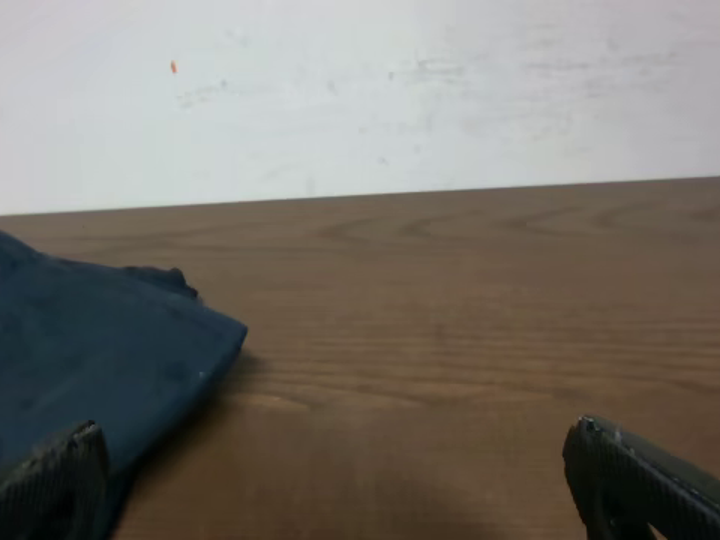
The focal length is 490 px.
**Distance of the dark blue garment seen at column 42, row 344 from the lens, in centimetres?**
28.8 cm.

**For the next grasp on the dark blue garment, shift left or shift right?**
Left.

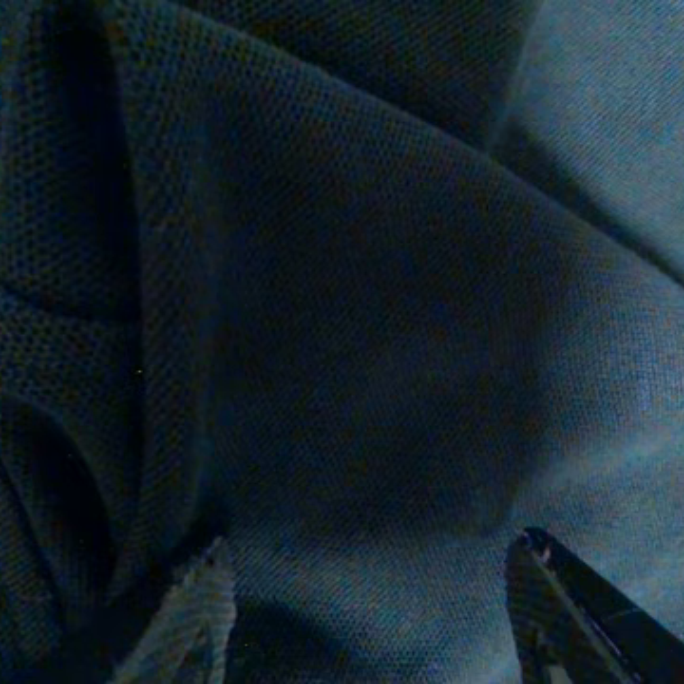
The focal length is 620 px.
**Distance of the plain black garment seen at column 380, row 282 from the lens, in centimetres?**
10.0 cm.

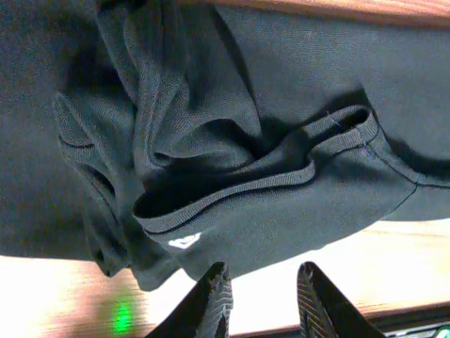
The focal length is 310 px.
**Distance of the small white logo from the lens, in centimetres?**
17.5 cm.

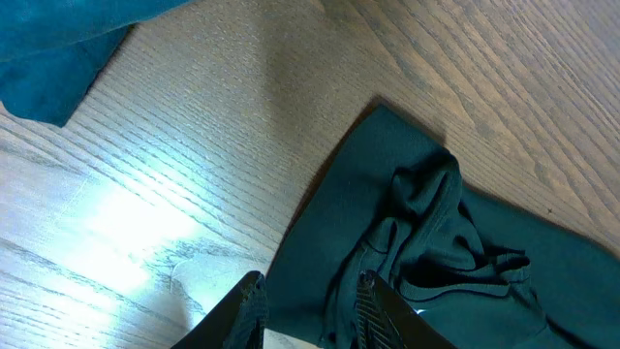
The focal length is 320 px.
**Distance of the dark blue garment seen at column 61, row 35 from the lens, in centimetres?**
13.7 cm.

